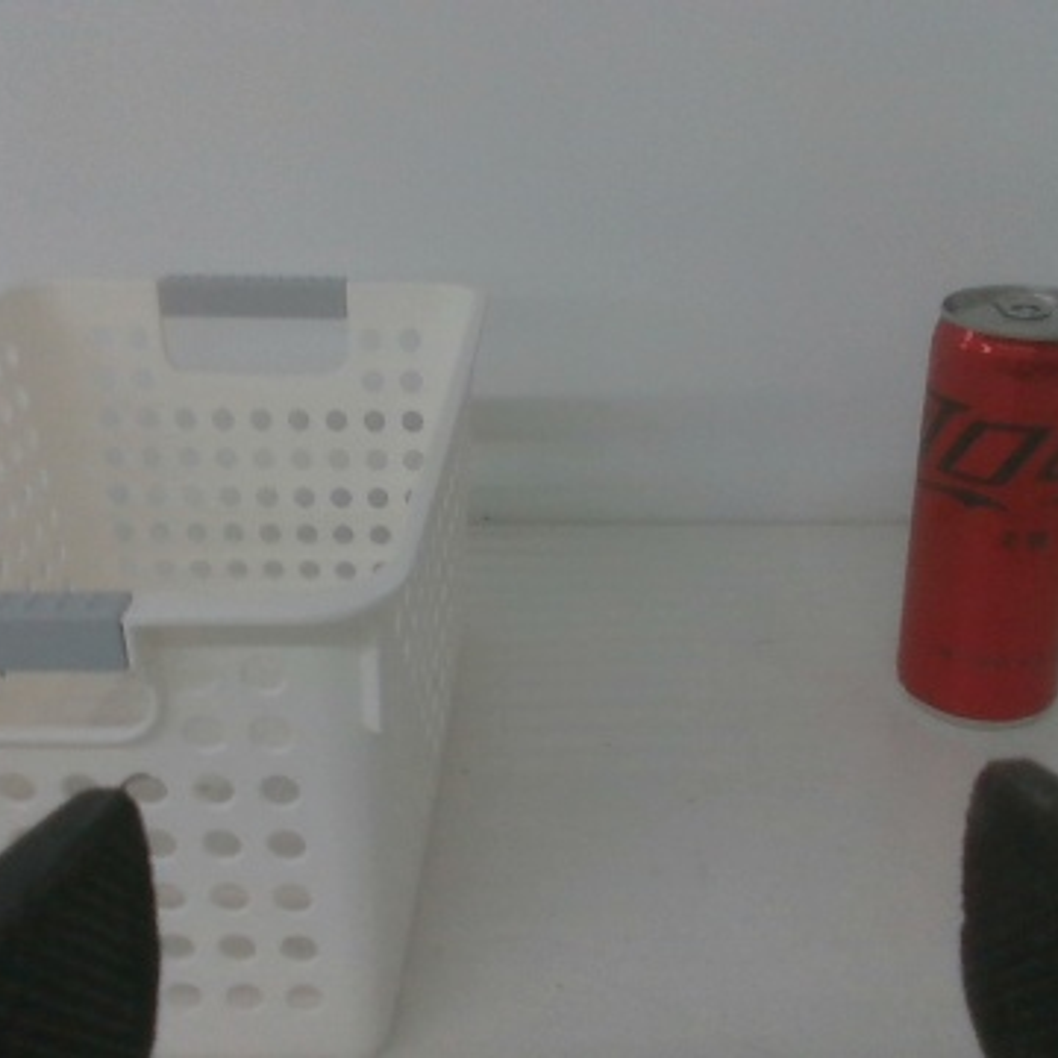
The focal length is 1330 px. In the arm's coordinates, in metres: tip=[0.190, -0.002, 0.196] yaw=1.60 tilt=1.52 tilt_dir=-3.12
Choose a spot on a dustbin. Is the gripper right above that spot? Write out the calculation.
Dustbin: pixel (283, 468)
Where the gripper would land: below the picture
Error right in the picture ≈ -0.097 m
Error up in the picture ≈ 0.408 m
Picture right, in the arm's axes = (cos(yaw), sin(yaw)) = (cos(1.60), sin(1.60)) = (-0.029, 1.000)
Picture up, in the arm's axes = (-sin(yaw), cos(yaw)) = (-1.000, -0.029)
Move = error right * picture right + error up * picture up = -0.097 * (-0.029, 1.000) + 0.408 * (-1.000, -0.029) = (-0.405, -0.109) m
New position = tip + move = (0.190, -0.002) + (-0.405, -0.109) = (-0.215, -0.111) m
Length of the move = sqrt((-0.405)^2 + (-0.109)^2) = 0.419 m
Lined up (within 0.02 m)? 0.419 >= 0.02, so no
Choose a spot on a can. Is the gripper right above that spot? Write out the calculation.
Can: pixel (1006, 504)
Where the gripper would land: below the picture
Error right in the picture ≈ 0.153 m
Error up in the picture ≈ 0.290 m
Picture right, in the arm's axes = (cos(yaw), sin(yaw)) = (cos(1.60), sin(1.60)) = (-0.029, 1.000)
Picture up, in the arm's axes = (-sin(yaw), cos(yaw)) = (-1.000, -0.029)
Move = error right * picture right + error up * picture up = 0.153 * (-0.029, 1.000) + 0.290 * (-1.000, -0.029) = (-0.294, 0.145) m
New position = tip + move = (0.190, -0.002) + (-0.294, 0.145) = (-0.104, 0.143) m
Length of the move = sqrt((-0.294)^2 + 0.145^2) = 0.328 m
Lined up (within 0.02 m)? 0.328 >= 0.02, so no
